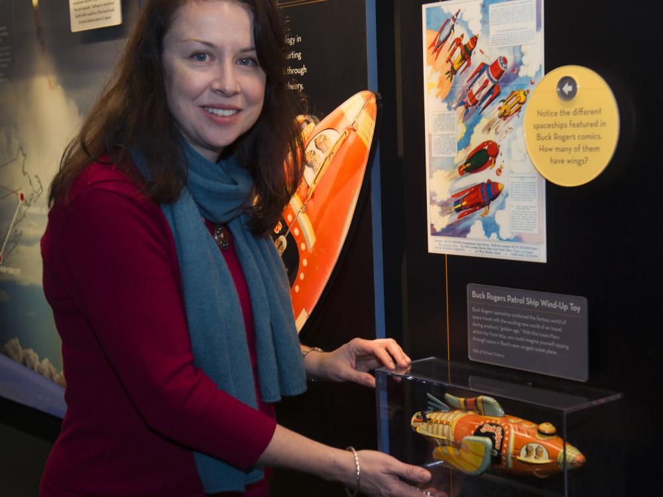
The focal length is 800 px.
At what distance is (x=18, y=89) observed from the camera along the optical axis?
314 centimetres

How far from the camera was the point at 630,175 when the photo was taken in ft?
5.24

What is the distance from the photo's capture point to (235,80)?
4.78ft

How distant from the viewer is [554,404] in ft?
4.93

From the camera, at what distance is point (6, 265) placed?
3.37 m

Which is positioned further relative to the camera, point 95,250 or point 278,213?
point 278,213

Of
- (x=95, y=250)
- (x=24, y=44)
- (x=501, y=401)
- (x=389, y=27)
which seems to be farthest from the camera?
(x=24, y=44)

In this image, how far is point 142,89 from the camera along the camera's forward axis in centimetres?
144

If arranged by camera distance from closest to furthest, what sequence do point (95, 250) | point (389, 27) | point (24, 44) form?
point (95, 250) → point (389, 27) → point (24, 44)

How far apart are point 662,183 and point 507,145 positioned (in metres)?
0.36

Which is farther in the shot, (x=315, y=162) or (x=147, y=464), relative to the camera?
(x=315, y=162)

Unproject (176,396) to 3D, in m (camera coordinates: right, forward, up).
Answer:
(-0.26, 1.33, -0.25)

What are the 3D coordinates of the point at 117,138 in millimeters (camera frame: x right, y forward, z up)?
(-381, 1426, 196)

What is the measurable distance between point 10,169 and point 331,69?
1.71 meters

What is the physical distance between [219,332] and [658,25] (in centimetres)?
100

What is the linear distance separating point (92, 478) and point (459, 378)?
2.56 feet

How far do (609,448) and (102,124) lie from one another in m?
1.17

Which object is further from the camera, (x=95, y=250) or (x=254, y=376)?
(x=254, y=376)

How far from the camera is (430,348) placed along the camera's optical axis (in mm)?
2029

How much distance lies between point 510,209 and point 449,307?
1.01 feet

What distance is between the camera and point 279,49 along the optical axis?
5.09ft

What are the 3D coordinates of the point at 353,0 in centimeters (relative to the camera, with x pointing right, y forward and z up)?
(6, 206, 64)

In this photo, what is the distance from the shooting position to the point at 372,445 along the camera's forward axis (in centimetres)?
228
